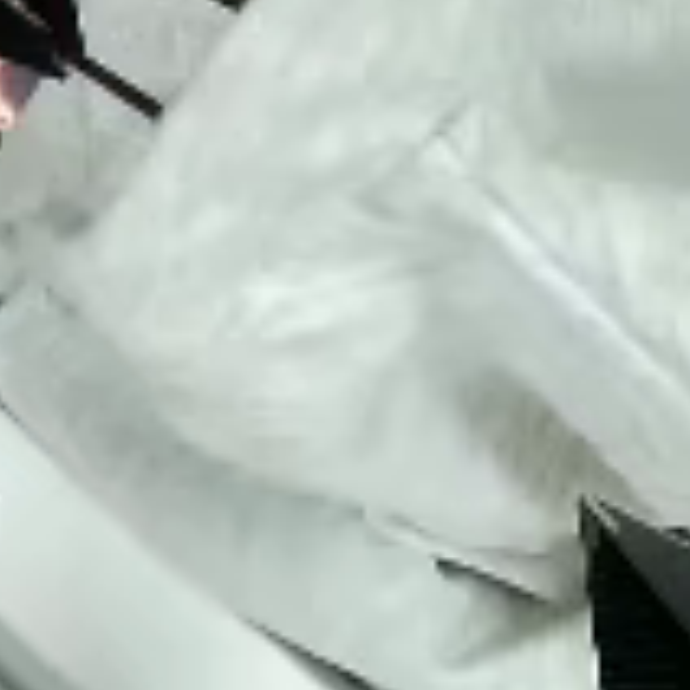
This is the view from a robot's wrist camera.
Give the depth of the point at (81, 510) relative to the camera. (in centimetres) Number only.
52.6

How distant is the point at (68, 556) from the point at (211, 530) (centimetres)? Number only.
7.1

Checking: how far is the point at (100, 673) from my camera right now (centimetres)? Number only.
53.0

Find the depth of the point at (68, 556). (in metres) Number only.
0.530

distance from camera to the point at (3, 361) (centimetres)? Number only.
52.1

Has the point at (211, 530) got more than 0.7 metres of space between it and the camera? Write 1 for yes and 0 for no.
0

